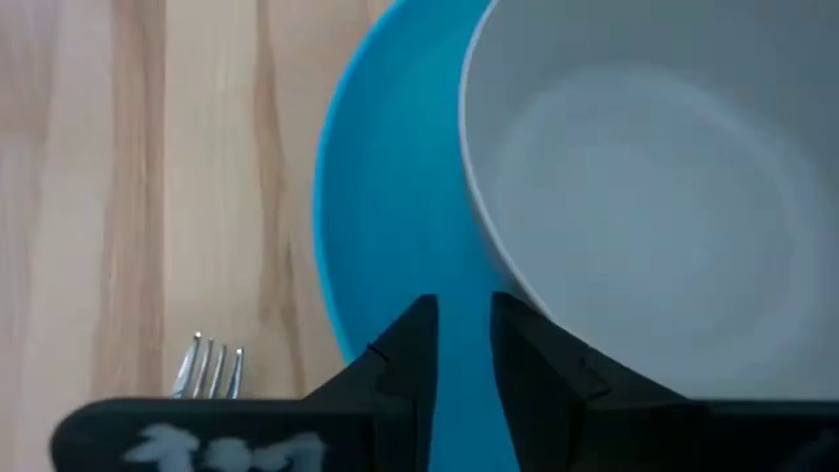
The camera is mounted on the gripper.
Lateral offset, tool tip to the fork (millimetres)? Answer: Left 85mm
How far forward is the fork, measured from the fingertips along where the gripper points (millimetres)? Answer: 14mm
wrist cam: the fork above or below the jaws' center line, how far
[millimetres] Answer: Down 36mm
